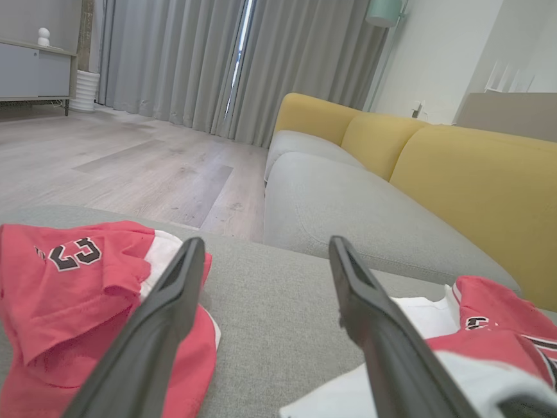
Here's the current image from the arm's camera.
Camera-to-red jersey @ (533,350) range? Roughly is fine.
20 centimeters.

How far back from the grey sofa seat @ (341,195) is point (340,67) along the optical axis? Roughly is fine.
257 centimeters.

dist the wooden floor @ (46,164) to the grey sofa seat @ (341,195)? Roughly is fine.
143 centimeters.

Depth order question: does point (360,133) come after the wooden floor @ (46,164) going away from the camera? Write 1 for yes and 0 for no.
1

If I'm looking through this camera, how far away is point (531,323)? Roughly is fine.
28 centimeters.

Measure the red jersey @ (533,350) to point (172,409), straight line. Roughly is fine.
23 centimeters.

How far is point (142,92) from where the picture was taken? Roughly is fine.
346 centimeters.

